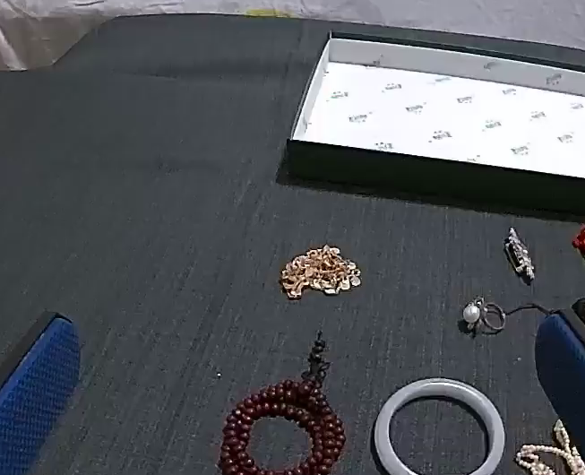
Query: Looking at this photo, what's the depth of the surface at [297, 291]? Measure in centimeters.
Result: 34.3 centimeters
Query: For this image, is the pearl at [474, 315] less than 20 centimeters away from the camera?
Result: nope
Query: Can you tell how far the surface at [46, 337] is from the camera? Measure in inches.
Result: 3.9 inches
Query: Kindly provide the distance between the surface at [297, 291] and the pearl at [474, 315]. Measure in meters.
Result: 0.109 meters
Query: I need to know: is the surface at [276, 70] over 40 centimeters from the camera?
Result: yep
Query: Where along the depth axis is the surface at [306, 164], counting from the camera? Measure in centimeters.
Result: 41.3 centimeters
